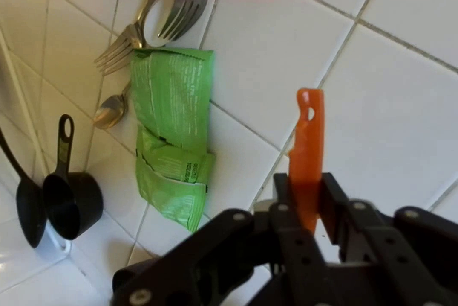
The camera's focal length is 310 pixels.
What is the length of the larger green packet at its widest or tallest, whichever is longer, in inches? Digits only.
6.8
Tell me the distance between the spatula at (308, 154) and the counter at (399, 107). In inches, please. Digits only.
3.8
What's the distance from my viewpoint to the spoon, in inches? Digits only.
14.0
